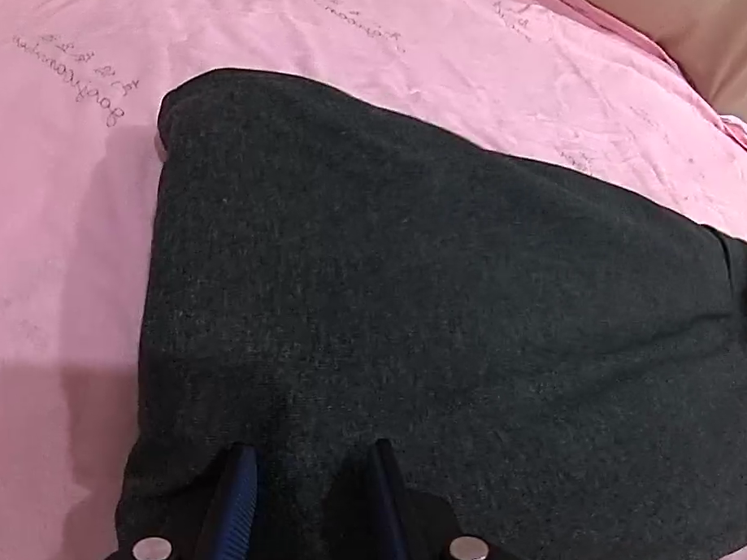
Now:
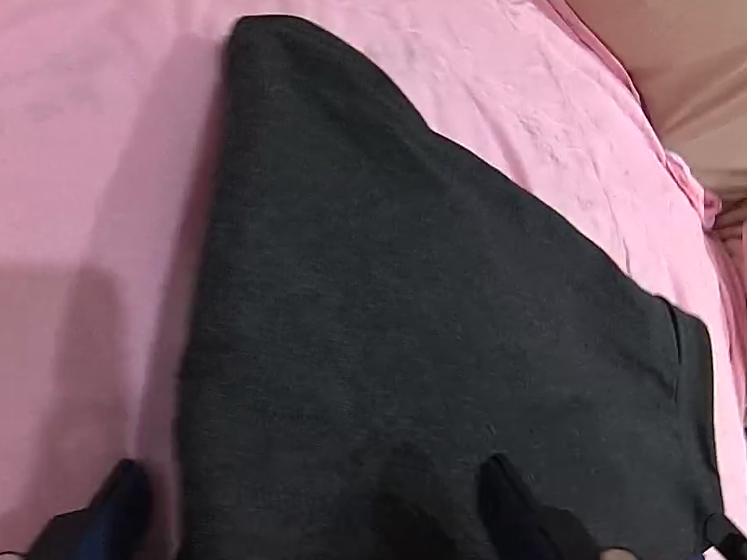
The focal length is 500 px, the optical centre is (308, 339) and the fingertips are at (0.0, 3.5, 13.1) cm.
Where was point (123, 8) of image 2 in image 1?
[55, 197]
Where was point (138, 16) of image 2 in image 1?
[73, 202]
